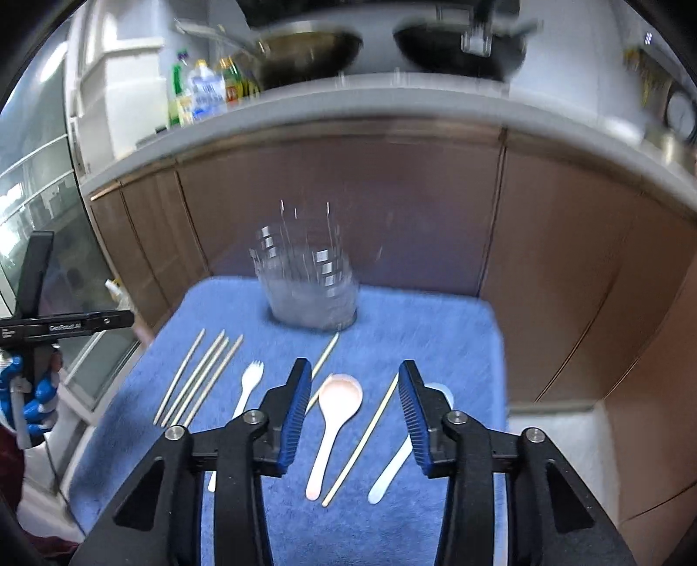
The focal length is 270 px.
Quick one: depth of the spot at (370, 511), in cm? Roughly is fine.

21 cm

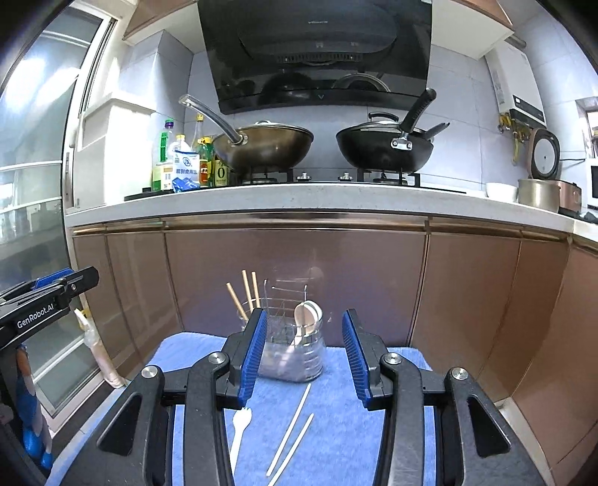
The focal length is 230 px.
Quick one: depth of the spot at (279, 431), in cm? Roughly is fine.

27 cm

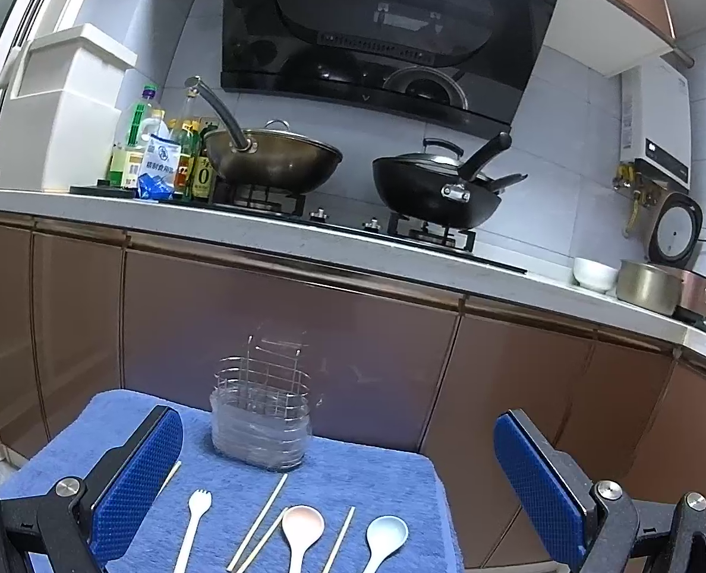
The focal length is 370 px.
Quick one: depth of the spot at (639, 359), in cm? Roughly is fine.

59 cm

